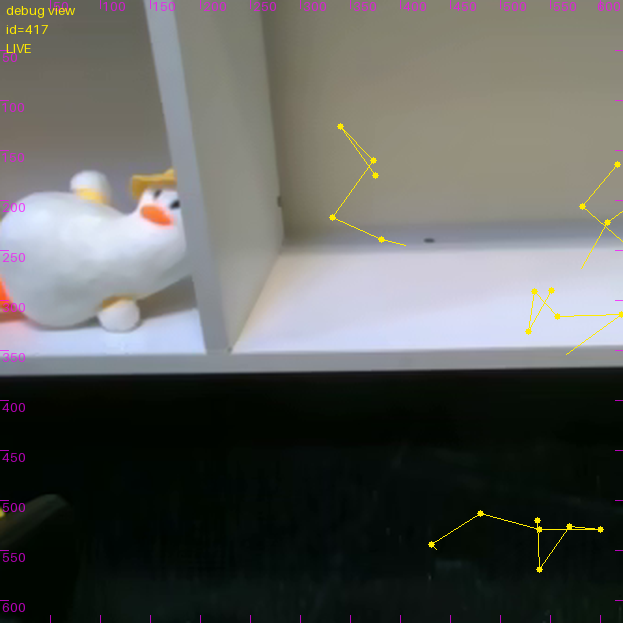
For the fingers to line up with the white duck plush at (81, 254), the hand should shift 0.17 metres to the left.
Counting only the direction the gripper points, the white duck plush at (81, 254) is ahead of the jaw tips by 0.21 metres.
